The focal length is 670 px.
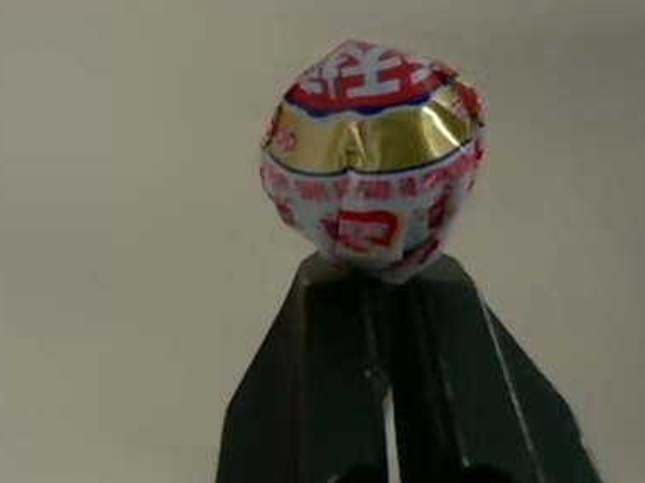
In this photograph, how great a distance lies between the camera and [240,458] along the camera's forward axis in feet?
0.208

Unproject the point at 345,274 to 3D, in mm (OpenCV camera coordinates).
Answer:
(3, 4, 77)

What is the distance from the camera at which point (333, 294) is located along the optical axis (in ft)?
0.241

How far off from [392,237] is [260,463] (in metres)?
0.026

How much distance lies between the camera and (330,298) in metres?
0.073

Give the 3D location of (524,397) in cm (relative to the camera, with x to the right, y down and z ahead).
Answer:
(2.0, 1.5, 6.6)

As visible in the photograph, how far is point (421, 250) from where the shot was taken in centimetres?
7.4

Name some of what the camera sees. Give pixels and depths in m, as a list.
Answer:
- silvery-pink lollipop (370, 161): 0.069 m

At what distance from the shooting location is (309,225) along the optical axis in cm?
7.5

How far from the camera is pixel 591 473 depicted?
2.42 inches

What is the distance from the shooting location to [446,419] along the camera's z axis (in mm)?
63

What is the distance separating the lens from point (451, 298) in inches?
2.95
